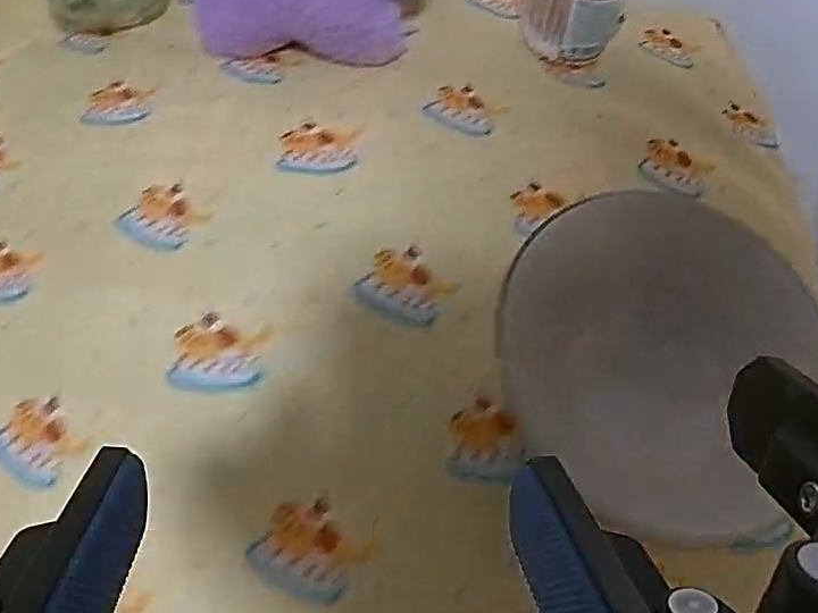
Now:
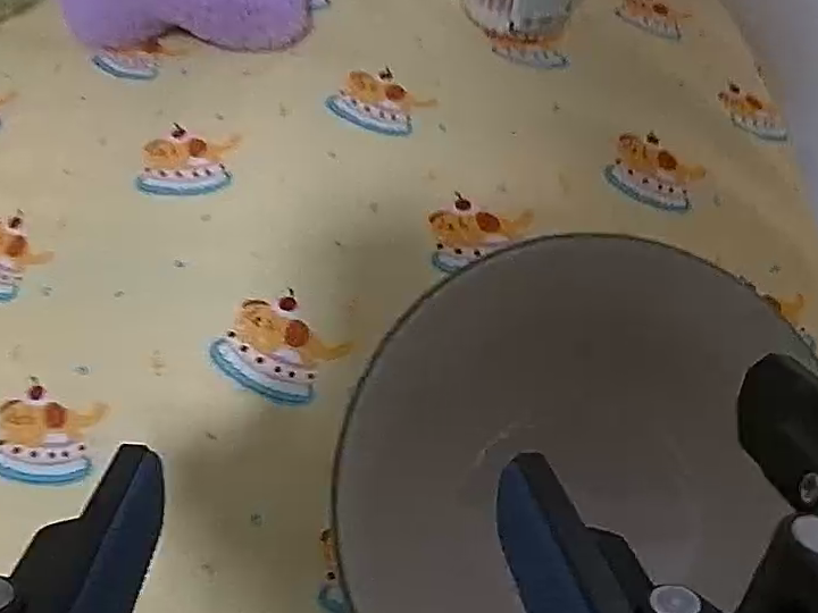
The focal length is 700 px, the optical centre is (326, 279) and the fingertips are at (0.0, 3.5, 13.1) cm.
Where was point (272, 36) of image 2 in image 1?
[377, 54]
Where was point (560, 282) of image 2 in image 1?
[624, 223]
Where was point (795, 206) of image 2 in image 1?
[788, 200]
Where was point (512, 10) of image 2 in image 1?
[563, 41]
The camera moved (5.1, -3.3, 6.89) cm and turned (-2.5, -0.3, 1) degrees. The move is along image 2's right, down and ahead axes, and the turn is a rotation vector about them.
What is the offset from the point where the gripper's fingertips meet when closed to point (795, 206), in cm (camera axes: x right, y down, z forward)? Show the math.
Same point in image 1: (788, 200)
Lens distortion: too large to triangulate
Depth ≈ 25.1 cm
Right of the camera ≈ 20.2 cm
Down from the camera ≈ -3.2 cm
Offset = (right, down, depth) − fingertips = (20.2, -3.2, 25.1) − (0.0, 3.5, 13.1) = (20.2, -6.7, 12.0) cm
Between the fingers? no
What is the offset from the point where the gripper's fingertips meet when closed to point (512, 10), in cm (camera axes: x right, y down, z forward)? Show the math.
Same point in image 1: (563, 41)
Lens distortion: too large to triangulate
Depth ≈ 29.4 cm
Right of the camera ≈ 8.5 cm
Down from the camera ≈ -12.2 cm
Offset = (right, down, depth) − fingertips = (8.5, -12.2, 29.4) − (0.0, 3.5, 13.1) = (8.5, -15.7, 16.3) cm
Between the fingers? no
